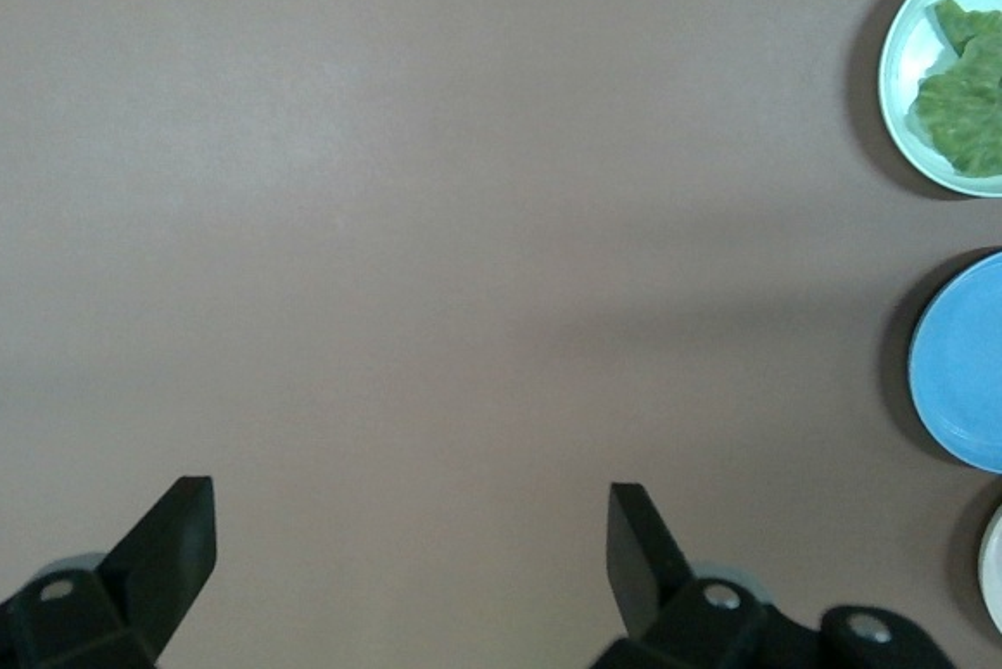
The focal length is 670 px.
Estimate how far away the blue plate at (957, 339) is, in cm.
57.5
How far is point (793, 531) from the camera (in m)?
0.597
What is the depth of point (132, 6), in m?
0.553
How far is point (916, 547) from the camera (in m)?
0.595
